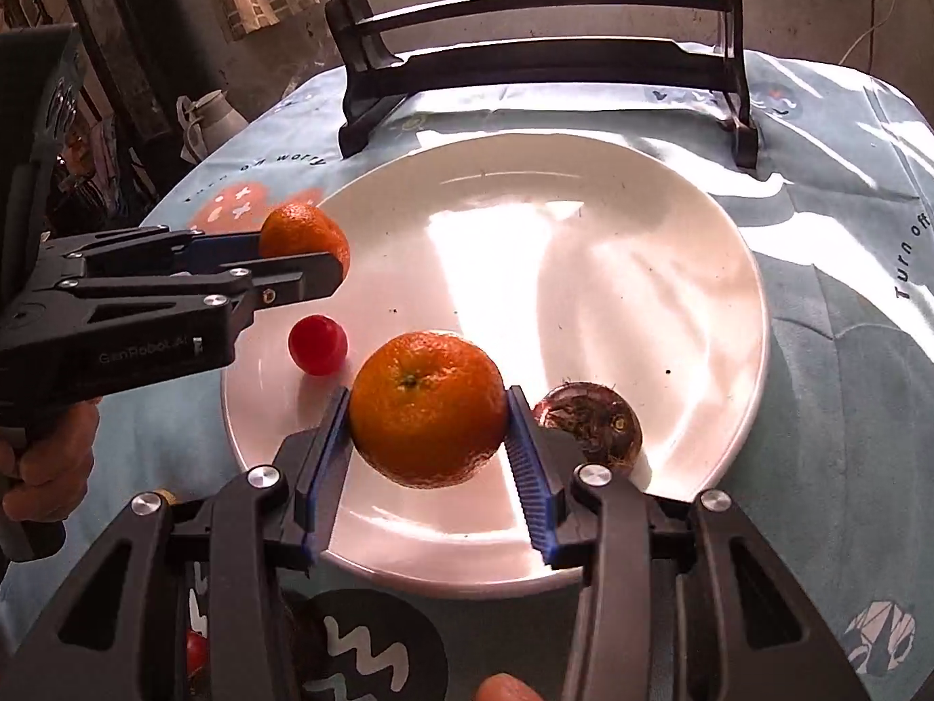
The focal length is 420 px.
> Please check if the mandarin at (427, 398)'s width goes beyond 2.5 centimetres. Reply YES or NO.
YES
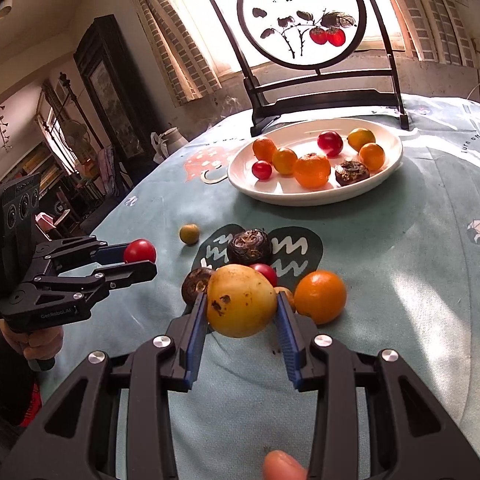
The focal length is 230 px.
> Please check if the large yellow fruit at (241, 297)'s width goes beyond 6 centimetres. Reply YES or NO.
NO
